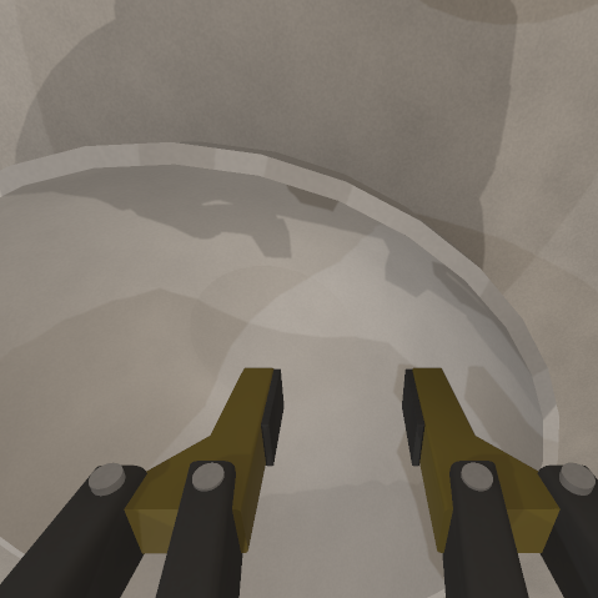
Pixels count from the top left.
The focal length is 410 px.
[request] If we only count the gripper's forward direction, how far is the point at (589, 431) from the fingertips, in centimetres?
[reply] 4 centimetres
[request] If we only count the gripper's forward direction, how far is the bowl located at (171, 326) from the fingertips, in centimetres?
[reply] 5 centimetres
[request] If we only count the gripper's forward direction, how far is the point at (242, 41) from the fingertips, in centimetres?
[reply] 5 centimetres
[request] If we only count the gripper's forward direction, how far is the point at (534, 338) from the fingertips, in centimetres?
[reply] 5 centimetres
